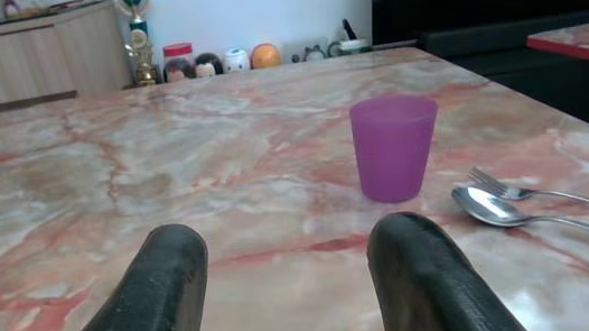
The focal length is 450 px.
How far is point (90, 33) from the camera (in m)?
1.241
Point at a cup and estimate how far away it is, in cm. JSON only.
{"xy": [392, 126], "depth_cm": 36.8}
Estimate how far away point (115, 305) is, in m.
0.070
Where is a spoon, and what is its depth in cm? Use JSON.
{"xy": [482, 204], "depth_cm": 35.8}
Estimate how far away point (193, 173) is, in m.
0.543
